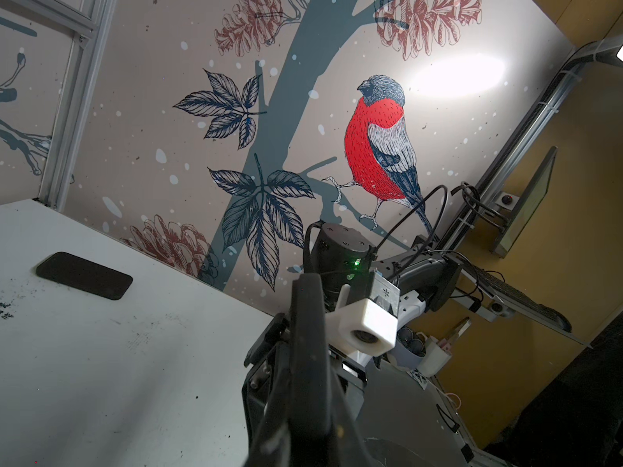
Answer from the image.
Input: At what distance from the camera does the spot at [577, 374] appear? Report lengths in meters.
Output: It's roughly 1.045 meters from the lens.
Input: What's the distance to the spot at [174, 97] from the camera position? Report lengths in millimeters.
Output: About 623 millimeters from the camera.
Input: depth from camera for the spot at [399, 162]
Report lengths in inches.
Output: It's about 27.1 inches away.
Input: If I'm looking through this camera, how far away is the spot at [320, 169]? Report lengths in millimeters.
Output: The depth is 682 millimeters.
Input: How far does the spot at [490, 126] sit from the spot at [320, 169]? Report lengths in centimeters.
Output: The distance is about 44.8 centimeters.
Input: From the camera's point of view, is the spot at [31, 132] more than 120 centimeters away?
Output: no
